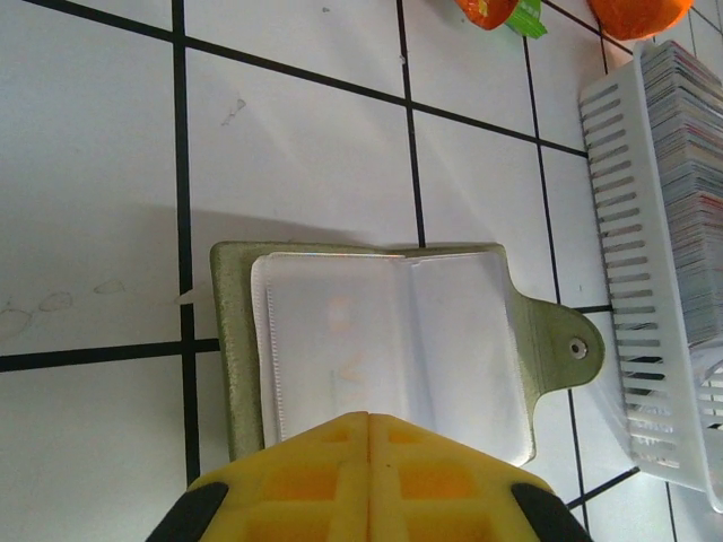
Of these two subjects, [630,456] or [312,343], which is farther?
[630,456]

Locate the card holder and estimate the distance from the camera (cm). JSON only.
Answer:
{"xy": [384, 350], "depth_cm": 16.0}

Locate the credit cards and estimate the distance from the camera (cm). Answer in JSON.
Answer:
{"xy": [694, 169], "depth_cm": 24.1}

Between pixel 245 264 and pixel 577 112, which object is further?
pixel 577 112

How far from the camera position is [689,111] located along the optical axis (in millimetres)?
248

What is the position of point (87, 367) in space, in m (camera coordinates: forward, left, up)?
(0.119, 0.073, -0.025)

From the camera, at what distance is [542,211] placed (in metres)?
0.251

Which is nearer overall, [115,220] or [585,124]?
[115,220]

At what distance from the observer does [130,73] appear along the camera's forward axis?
134mm

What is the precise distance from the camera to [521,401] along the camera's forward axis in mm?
205

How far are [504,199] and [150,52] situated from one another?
0.562ft

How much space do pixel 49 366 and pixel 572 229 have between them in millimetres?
262

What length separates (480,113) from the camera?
230 millimetres

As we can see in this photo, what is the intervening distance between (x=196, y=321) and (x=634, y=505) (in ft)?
0.916

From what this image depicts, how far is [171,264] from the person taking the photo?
0.440 ft

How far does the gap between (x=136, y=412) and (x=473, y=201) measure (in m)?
0.168

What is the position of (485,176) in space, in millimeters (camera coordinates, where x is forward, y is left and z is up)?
(226, -64, 49)

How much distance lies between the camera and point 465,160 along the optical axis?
21.9 cm

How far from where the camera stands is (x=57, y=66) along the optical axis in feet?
0.406

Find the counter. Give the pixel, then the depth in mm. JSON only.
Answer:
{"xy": [90, 169], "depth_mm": 125}
